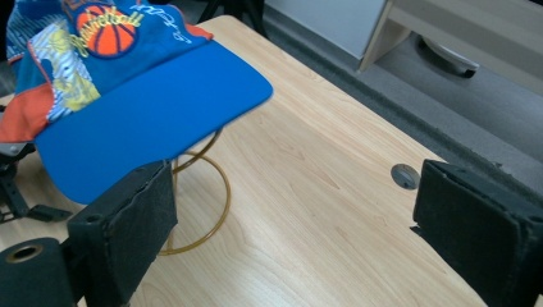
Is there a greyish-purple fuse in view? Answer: No.
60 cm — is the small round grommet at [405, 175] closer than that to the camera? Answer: Yes.
